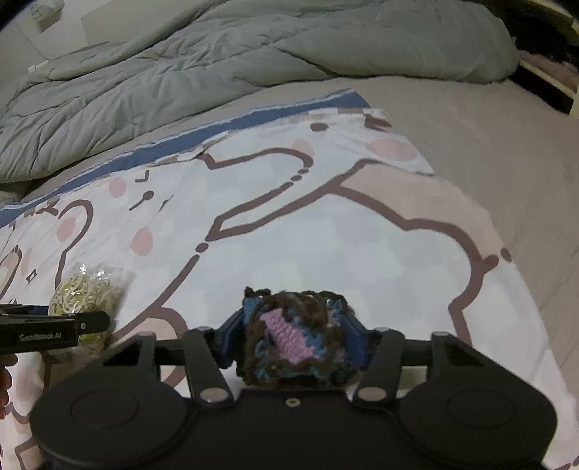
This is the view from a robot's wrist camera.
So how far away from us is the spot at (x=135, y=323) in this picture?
It's about 205 millimeters away.
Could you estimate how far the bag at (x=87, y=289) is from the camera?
It's 190 millimeters away.
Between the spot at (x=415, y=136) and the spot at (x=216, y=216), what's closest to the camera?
Closer: the spot at (x=216, y=216)
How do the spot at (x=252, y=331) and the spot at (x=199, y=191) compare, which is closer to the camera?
Should be the spot at (x=252, y=331).
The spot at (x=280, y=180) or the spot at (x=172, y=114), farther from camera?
That's the spot at (x=172, y=114).
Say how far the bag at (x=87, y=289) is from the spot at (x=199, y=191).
Around 163 millimeters, point to point.
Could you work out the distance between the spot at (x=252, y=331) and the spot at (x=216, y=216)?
Somewhere around 177 millimeters.
